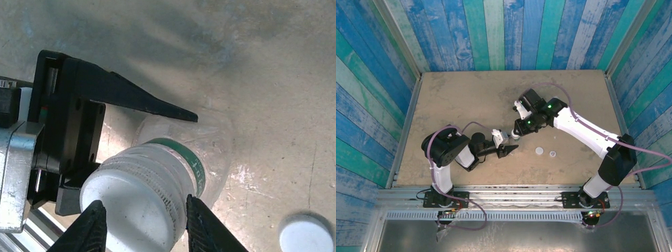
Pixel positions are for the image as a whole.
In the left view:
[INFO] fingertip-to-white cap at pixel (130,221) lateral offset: 0.006 metres to the left.
